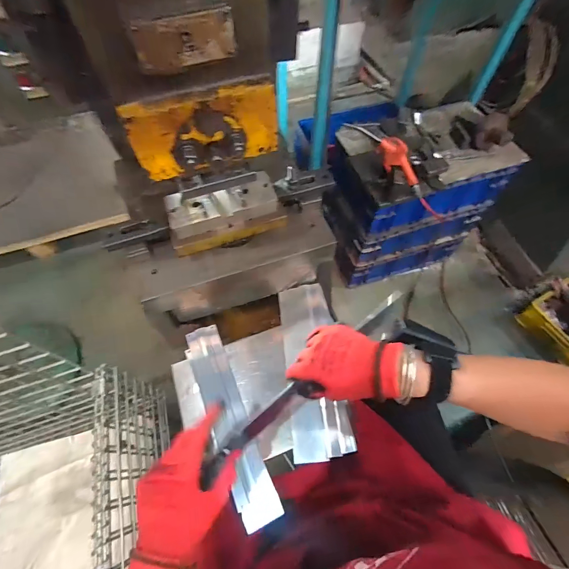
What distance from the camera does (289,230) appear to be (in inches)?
24.29

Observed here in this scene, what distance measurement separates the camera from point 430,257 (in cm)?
122.5

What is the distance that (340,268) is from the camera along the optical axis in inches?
51.02

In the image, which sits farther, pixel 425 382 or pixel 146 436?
pixel 146 436

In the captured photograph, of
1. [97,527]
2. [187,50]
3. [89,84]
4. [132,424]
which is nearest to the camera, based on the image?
[187,50]

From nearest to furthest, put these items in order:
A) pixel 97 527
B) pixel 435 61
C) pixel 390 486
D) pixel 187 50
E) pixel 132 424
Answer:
pixel 187 50 → pixel 390 486 → pixel 97 527 → pixel 132 424 → pixel 435 61

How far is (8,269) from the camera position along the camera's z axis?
3.783ft

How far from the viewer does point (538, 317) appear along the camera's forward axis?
3.674 feet

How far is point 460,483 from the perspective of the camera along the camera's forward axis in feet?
1.616

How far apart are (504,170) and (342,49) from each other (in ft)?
3.522

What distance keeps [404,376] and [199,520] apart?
242mm

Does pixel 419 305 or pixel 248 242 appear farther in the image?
pixel 419 305

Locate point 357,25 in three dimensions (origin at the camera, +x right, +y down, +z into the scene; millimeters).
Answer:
(335, -1195, 1492)

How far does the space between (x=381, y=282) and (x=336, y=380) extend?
1.029 m

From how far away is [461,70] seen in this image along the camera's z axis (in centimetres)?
204.4

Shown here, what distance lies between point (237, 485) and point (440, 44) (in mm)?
2676

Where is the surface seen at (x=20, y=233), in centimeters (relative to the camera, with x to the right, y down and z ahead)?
(-93.7, -18.2, 114.7)

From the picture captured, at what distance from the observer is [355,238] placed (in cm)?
109.5

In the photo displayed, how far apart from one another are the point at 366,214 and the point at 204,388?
683 mm

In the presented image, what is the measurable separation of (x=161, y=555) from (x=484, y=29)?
8.258ft

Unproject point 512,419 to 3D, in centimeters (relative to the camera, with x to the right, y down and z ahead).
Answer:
(22.2, 13.1, 31.5)

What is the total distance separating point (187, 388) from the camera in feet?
2.040

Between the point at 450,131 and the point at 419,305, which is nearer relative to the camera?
the point at 450,131
